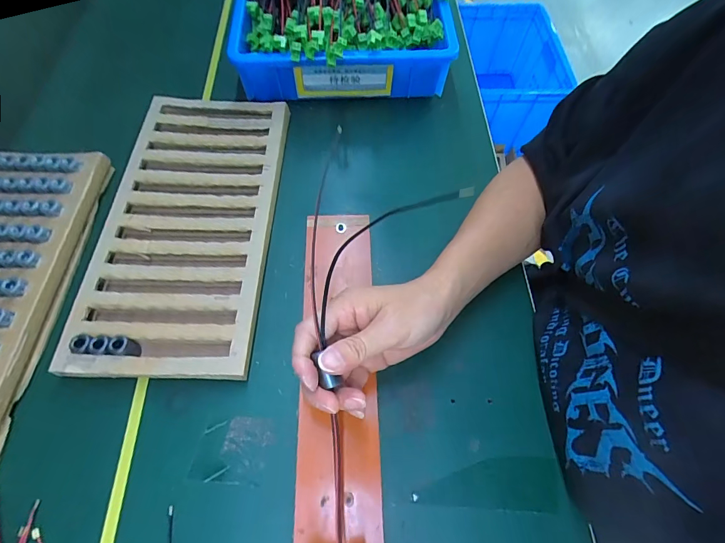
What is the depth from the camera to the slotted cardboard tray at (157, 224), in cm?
44.4
